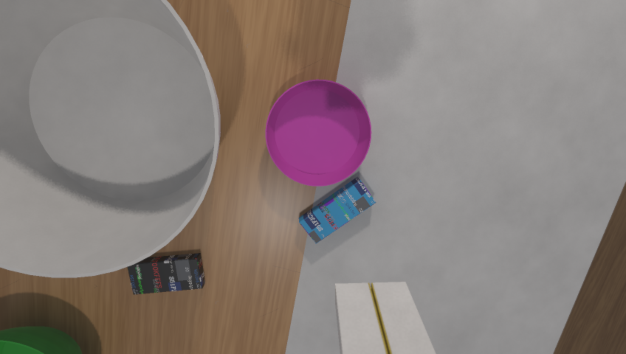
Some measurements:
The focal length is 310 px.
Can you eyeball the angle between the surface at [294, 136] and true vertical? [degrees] Roughly 90°.
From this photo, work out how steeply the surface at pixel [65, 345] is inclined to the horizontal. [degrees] Roughly 62°.
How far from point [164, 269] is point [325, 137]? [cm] Roughly 20 cm.
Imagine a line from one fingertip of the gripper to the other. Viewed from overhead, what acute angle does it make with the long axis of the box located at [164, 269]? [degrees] Roughly 2°.
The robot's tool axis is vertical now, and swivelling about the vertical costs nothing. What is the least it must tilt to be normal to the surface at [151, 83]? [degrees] Roughly 0°.
